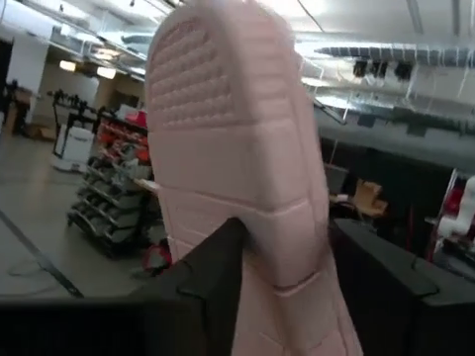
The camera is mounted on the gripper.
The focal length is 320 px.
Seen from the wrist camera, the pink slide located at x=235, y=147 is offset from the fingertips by 0.7 inches to the left.
